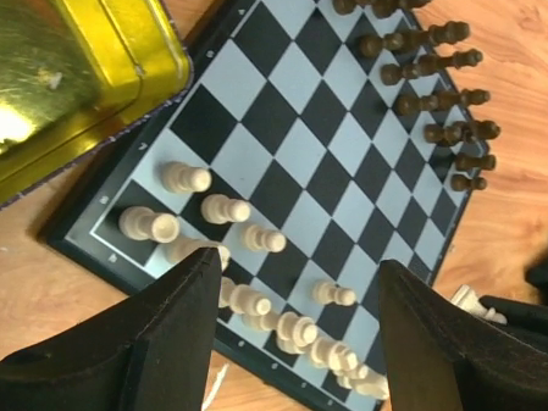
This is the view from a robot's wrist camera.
(1) How far does the spot at pixel [485, 400] lie from the point of view of this shot? Roughly is fine.
Solution: about 62 millimetres
(2) In this picture, how far from the camera is the spot at pixel [383, 207]? Roughly is fine.
Solution: about 383 millimetres
(3) Could you figure out which of the spot at pixel [275, 243] and the spot at pixel [414, 248] is farther away?
Solution: the spot at pixel [414, 248]
(4) Camera-to-spot at pixel [503, 115] range? Roughly is fine.
Solution: about 527 millimetres
(5) Work out how far the spot at pixel [325, 311] is from the camera's viewpoint. Roughly is fine.
Solution: about 349 millimetres
(6) What's the as-the-crow-flies distance from the spot at pixel [383, 207] to the spot at pixel [180, 143]? Roughly is fine.
Solution: about 173 millimetres
